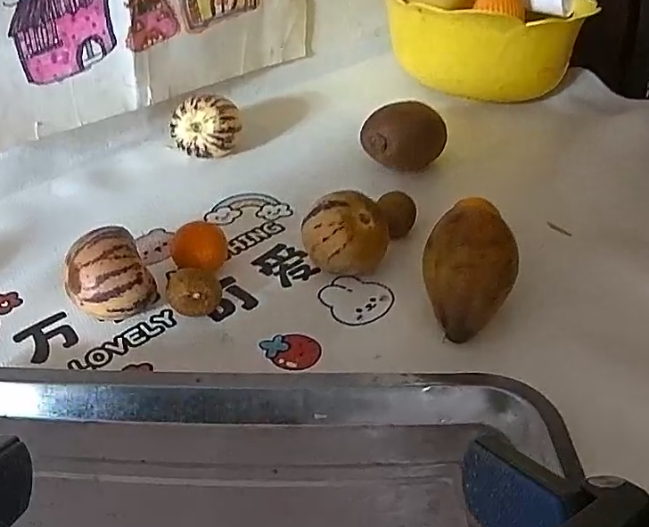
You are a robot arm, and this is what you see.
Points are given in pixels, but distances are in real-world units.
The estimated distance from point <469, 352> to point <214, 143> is 0.248 meters.
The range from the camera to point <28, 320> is 0.353 meters.
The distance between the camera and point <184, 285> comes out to 0.348 meters.
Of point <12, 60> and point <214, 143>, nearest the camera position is point <12, 60>.
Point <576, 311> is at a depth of 0.367 meters.
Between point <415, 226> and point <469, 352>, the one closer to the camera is point <469, 352>.
